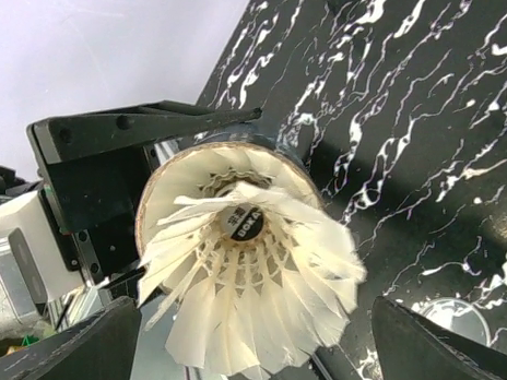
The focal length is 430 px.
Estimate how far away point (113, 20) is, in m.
0.60
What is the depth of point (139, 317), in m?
0.15
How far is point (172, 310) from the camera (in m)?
0.67
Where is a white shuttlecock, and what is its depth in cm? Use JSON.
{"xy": [239, 244], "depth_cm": 16.4}
